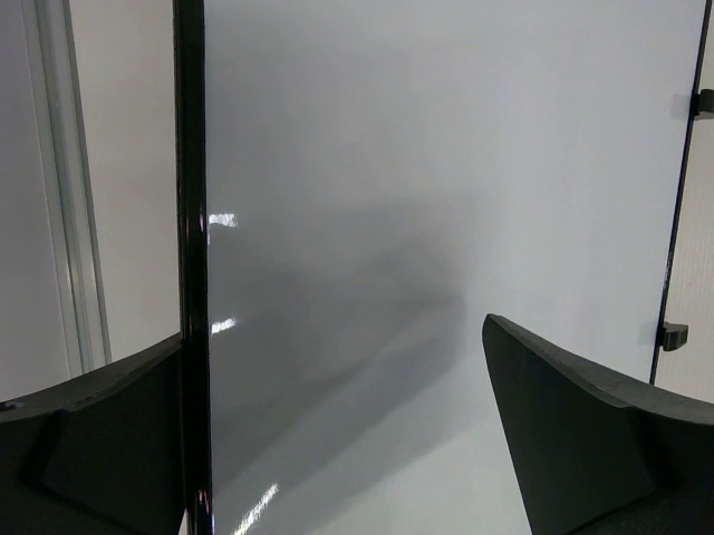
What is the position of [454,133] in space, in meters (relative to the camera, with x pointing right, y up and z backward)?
(0.037, 0.054, -0.168)

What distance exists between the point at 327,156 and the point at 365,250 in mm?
34

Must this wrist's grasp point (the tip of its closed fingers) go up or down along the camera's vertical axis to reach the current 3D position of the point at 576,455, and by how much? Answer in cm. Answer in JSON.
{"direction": "down", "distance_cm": 1.9}

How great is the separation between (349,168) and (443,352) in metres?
0.085

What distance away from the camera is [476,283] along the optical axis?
187mm

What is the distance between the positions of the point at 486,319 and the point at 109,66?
30.5 cm

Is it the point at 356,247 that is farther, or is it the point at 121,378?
the point at 356,247

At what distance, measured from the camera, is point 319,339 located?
0.142 metres

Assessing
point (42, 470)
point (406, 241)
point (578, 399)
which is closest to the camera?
point (42, 470)

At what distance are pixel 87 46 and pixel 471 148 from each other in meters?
0.280

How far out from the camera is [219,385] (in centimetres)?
12.4

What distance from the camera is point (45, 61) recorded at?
312 millimetres

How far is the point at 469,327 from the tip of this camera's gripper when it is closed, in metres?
0.062

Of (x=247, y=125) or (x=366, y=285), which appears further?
(x=366, y=285)

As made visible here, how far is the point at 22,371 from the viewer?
323 millimetres

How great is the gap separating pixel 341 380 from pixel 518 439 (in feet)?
0.194

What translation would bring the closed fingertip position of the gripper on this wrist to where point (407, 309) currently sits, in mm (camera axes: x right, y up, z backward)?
(20, 4, -15)

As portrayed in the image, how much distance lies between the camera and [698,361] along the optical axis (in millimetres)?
317

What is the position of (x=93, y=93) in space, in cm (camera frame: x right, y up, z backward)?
(-18.5, 12.6, -30.0)

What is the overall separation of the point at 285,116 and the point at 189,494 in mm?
108

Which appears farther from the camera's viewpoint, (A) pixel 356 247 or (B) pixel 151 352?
(A) pixel 356 247

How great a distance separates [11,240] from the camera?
0.318 m

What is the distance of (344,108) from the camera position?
0.453 ft

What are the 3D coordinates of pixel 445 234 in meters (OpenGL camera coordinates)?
(0.034, 0.016, -0.172)

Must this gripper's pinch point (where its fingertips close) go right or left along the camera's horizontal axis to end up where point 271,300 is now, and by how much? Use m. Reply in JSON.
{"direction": "left", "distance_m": 0.024}

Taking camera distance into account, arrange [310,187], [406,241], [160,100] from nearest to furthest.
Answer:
[310,187]
[406,241]
[160,100]

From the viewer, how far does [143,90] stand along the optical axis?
29.9 cm
